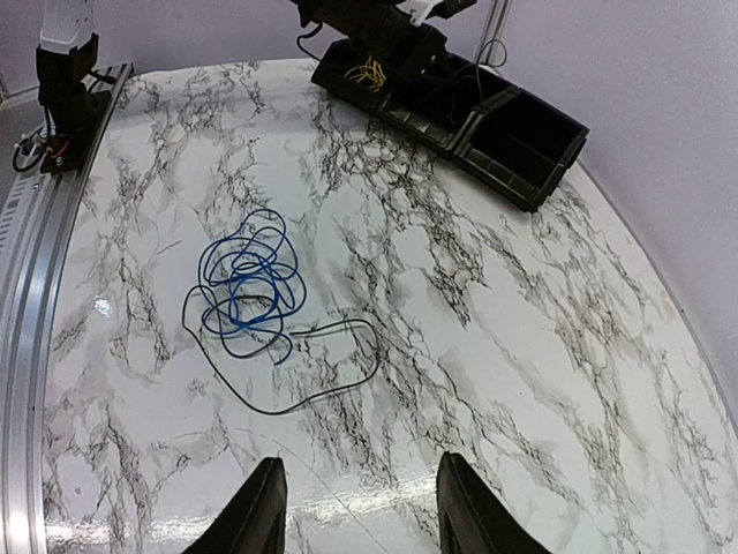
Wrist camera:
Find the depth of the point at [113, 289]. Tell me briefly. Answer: Roughly 33cm.
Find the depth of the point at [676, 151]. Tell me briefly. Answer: Roughly 40cm.
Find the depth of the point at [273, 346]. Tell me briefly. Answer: Roughly 32cm.
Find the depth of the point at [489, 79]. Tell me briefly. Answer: Roughly 52cm.
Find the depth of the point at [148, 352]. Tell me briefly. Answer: Roughly 30cm.
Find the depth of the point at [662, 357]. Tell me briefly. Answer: Roughly 36cm.
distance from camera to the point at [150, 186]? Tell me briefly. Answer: Maybe 41cm.
